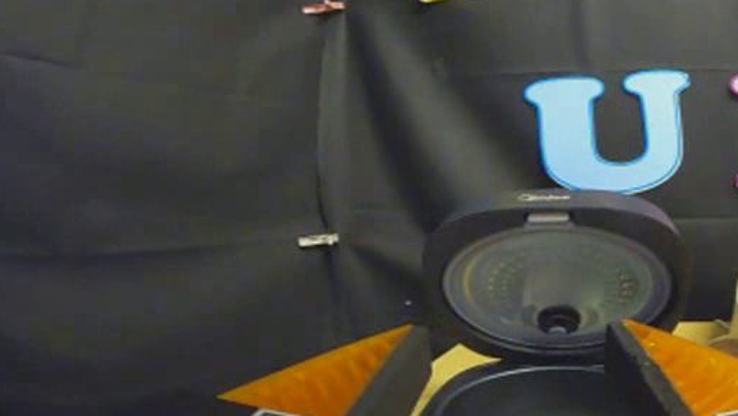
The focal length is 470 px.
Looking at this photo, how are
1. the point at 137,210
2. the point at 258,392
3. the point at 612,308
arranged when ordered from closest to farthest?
the point at 258,392, the point at 612,308, the point at 137,210

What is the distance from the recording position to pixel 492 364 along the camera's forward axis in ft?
1.534

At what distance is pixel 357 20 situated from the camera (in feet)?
3.620

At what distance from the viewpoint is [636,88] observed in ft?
2.483

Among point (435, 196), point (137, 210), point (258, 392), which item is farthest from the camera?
point (435, 196)

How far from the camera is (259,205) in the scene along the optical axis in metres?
1.057

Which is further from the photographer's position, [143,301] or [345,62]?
[345,62]

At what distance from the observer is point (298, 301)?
45.25 inches

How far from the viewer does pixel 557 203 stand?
1.044 ft

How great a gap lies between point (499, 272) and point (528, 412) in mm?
203

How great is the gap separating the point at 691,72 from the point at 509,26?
0.414m

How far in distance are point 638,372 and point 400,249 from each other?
1041mm

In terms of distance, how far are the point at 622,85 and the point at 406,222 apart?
0.620 m

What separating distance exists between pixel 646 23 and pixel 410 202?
2.323 ft

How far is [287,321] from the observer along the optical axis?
1126 millimetres

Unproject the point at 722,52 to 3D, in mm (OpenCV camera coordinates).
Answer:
(667, -334, 638)

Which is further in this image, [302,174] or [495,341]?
[302,174]

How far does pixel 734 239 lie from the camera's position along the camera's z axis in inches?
26.79

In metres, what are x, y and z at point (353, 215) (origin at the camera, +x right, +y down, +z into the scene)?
(-0.042, 0.022, 1.192)

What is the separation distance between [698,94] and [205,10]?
41.78 inches

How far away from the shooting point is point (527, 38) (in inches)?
34.58

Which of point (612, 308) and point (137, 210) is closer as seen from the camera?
point (612, 308)

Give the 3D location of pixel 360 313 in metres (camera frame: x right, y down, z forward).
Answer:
(-0.036, 0.326, 1.241)
